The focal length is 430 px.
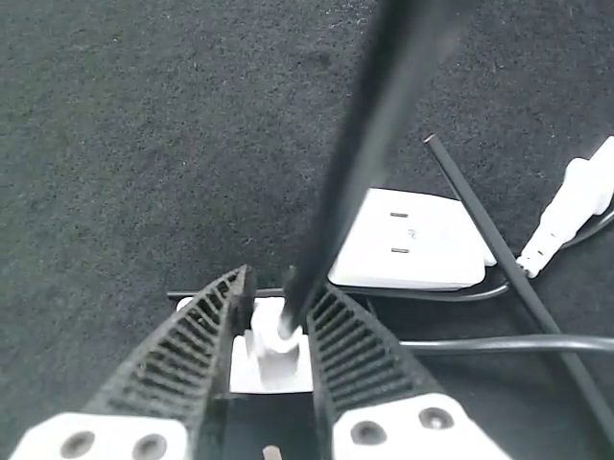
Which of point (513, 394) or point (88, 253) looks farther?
point (88, 253)

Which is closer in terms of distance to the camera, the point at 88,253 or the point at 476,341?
the point at 476,341

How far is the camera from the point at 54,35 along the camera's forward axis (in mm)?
215

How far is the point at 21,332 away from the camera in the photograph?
0.170m

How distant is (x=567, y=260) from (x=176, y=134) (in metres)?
0.158

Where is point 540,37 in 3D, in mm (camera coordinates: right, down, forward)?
(97, -76, 177)

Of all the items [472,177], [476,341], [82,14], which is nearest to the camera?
[476,341]

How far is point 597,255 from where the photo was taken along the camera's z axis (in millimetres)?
149

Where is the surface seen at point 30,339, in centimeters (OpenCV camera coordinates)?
(-10.5, 4.5, 16.9)

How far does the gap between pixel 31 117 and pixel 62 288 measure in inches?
3.37

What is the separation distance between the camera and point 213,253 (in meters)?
0.169

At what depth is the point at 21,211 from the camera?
0.187 meters

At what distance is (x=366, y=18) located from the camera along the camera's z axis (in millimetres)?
192

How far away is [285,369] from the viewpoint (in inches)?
4.60

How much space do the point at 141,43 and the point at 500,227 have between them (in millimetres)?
176

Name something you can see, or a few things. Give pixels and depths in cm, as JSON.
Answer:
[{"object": "white outlet socket", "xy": [271, 373], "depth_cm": 11.7}, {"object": "loose white plug", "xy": [575, 201], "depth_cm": 13.9}, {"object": "white two-prong plug", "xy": [271, 343], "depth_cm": 11.0}]

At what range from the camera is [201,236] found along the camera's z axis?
172mm

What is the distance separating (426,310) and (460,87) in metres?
0.090
